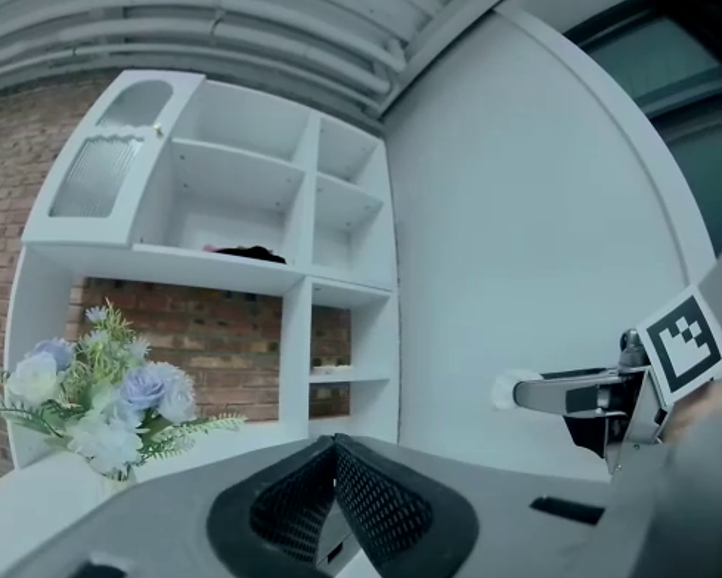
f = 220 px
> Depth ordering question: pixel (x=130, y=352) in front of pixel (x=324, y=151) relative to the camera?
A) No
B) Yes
B) Yes
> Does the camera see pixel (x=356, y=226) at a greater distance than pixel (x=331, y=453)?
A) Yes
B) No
A) Yes
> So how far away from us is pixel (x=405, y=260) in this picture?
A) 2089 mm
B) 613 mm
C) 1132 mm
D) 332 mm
C) 1132 mm
